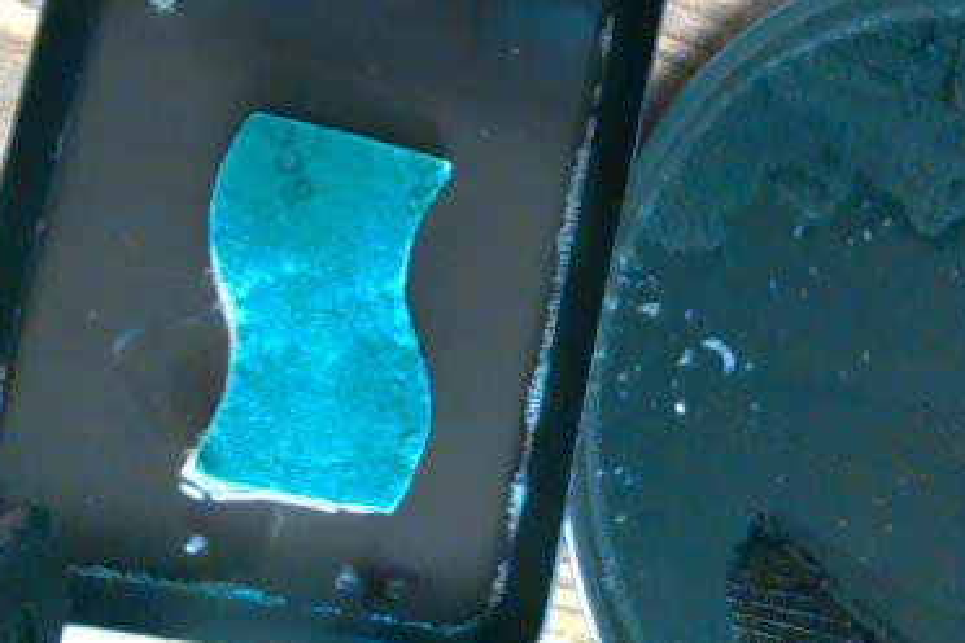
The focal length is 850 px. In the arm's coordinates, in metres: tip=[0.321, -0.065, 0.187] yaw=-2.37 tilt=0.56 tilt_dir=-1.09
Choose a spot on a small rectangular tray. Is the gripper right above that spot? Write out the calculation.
Small rectangular tray: pixel (27, 180)
Going straight down, the gripper lands at: (301, 405)
Offset right in the image ≈ -0.085 m
Offset up in the image ≈ 0.067 m
Image right, in the arm's axes = (cos(yaw), sin(yaw)) = (cos(-2.37), sin(-2.37)) = (-0.717, -0.697)
Image up, in the arm's axes = (-sin(yaw), cos(yaw)) = (0.697, -0.717)
Move = offset right × image right + offset up × image up = -0.085 × (-0.717, -0.697) + 0.067 × (0.697, -0.717) = (0.108, 0.011) m
Goal = tip + move = (0.321, -0.065) + (0.108, 0.011) = (0.429, -0.054) m
Distance to move = √(0.108² + 0.011²) = 0.109 m
Lined up (within 0.02 m)? 0.109 ≥ 0.02, so no
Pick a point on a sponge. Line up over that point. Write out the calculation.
Sponge: pixel (317, 312)
Going straight down, the gripper lands at: (301, 405)
Offset right in the image ≈ 0.004 m
Offset up in the image ≈ 0.028 m
Image right, in the arm's axes = (cos(yaw), sin(yaw)) = (cos(-2.37), sin(-2.37)) = (-0.717, -0.697)
Image up, in the arm's axes = (-sin(yaw), cos(yaw)) = (0.697, -0.717)
Move = offset right × image right + offset up × image up = 0.004 × (-0.717, -0.697) + 0.028 × (0.697, -0.717) = (0.017, -0.023) m
Goal = tip + move = (0.321, -0.065) + (0.017, -0.023) = (0.338, -0.088) m
Distance to move = √(0.017² + (-0.023)²) = 0.029 m
Lined up already (within 0.02 m)? 0.029 ≥ 0.02, so no
